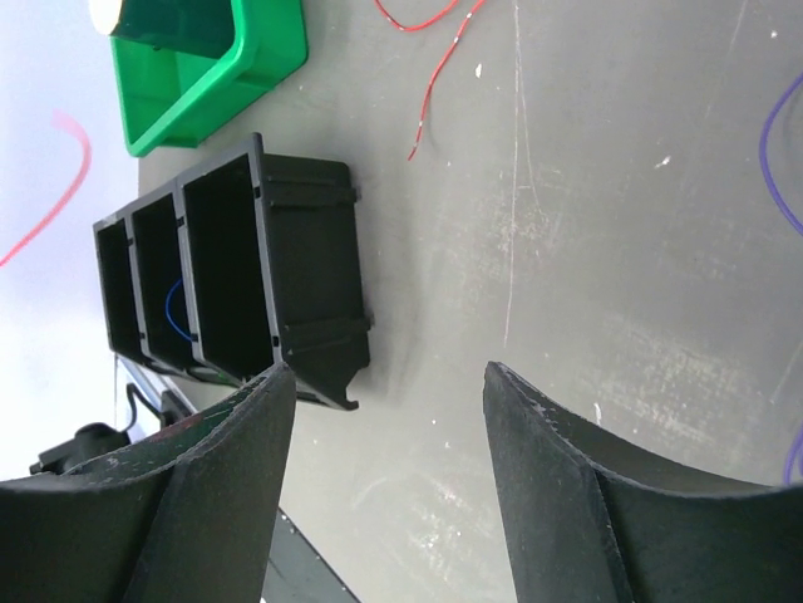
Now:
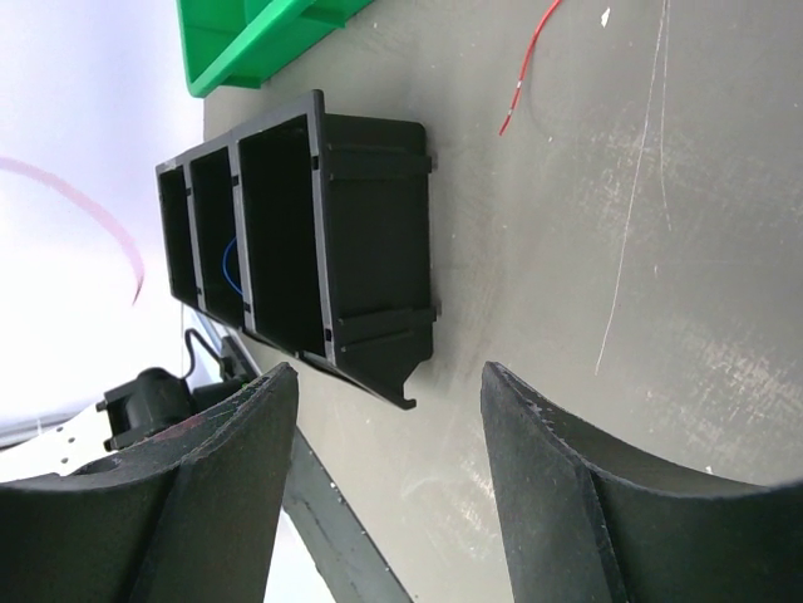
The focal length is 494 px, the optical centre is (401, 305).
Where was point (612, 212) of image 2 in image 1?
[501, 214]
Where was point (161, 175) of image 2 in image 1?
[99, 232]
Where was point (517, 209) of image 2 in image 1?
[429, 222]
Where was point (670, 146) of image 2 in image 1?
[534, 158]
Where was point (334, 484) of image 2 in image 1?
[285, 516]
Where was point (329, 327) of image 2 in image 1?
[276, 334]
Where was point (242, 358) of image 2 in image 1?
[184, 409]
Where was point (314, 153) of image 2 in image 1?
[255, 185]
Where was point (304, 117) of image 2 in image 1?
[245, 156]
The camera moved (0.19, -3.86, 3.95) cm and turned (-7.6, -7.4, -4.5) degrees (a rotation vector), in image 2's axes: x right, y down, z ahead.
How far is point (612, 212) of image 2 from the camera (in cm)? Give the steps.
Same point in image 1: (501, 214)
Lens distortion: small
Corrected for the turn = (501, 214) rotated by (7.6, 7.4, 4.5) degrees = (584, 151)
Disparity in y = 151 - 212 = -61 px
Pixels from centre = 151 - 305 = -154 px
Depth = (focal length · move down - pixels from centre · move ahead) / disparity = (494 · (-3.86) - (-154) · 3.95) / (-61) = (-1906.84 - (-608.3)) / (-61) = -1298.54 / (-61) = 21.3 cm
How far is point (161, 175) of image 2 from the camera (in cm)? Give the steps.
Same point in image 1: (99, 232)
Lens distortion: small
Corrected for the turn = (99, 232) rotated by (7.6, 7.4, 4.5) degrees = (182, 150)
Disparity in y = 150 - 175 = -25 px
Pixels from centre = 150 - 305 = -155 px
Depth = (focal length · move down - pixels from centre · move ahead) / disparity = (494 · (-3.86) - (-155) · 3.95) / (-25) = (-1906.84 - (-612.25)) / (-25) = -1294.59 / (-25) = 51.8 cm
